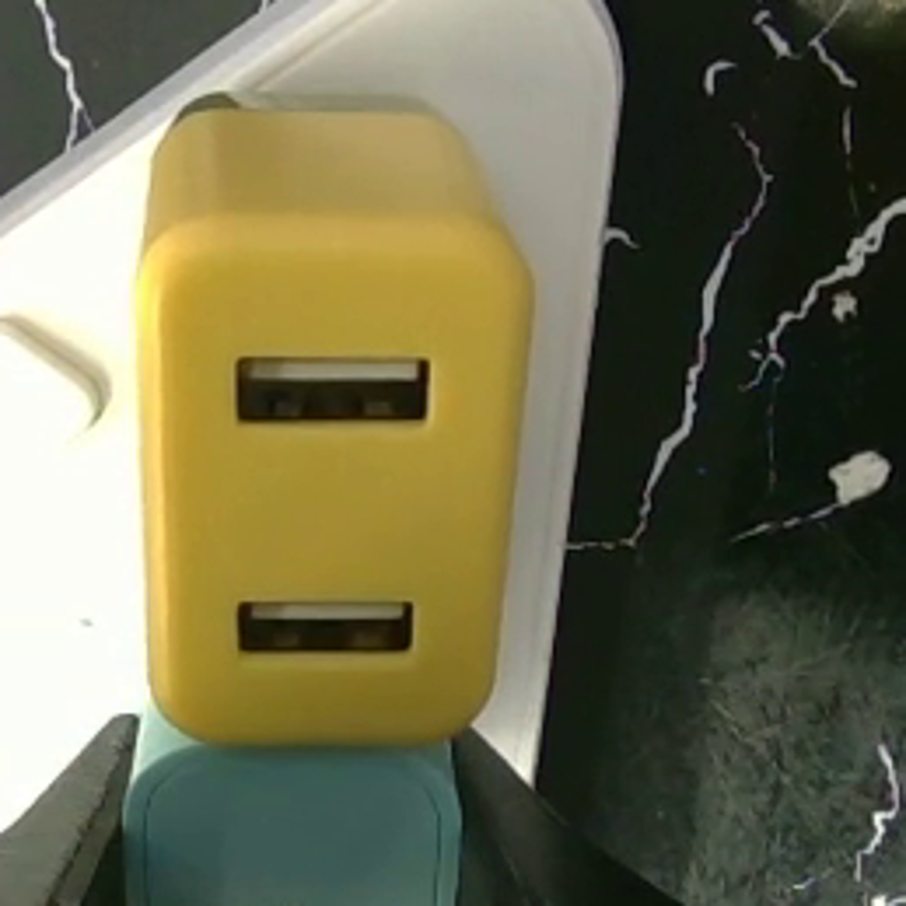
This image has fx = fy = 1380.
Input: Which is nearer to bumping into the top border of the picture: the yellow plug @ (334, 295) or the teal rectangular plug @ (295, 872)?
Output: The yellow plug
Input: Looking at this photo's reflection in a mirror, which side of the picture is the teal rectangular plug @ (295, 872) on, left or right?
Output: Right
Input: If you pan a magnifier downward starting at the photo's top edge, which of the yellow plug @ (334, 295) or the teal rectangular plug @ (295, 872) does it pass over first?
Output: The yellow plug
